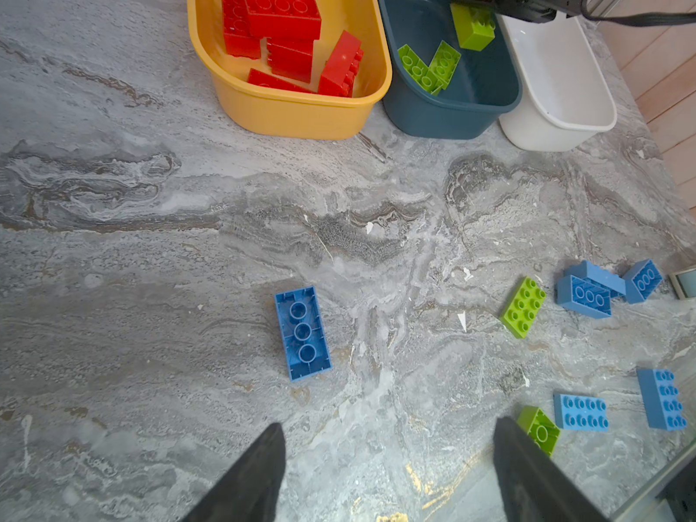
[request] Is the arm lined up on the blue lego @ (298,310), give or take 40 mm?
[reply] no
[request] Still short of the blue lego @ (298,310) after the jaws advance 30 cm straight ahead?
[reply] no
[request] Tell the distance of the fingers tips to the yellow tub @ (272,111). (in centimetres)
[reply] About 24.8 cm from the yellow tub @ (272,111).
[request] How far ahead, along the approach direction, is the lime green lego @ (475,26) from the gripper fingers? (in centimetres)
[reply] The lime green lego @ (475,26): 30.8 cm.
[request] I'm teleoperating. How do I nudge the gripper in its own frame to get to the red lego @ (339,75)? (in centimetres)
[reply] The hand-frame displacement from the fingertips to the red lego @ (339,75) is 4.7 cm to the left, 11.3 cm up and 24.4 cm forward.
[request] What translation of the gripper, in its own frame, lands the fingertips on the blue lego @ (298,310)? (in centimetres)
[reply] It's 7.4 cm to the left, 4.8 cm down and 13.2 cm forward.
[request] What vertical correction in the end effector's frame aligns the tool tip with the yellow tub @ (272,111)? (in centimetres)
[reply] Move the gripper 8.6 cm up.
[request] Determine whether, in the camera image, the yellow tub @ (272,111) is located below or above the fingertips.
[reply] In the camera image, the yellow tub @ (272,111) is above the fingertips.
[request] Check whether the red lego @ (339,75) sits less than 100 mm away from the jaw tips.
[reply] no
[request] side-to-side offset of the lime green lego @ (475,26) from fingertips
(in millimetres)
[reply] 86 mm to the right, roughly.
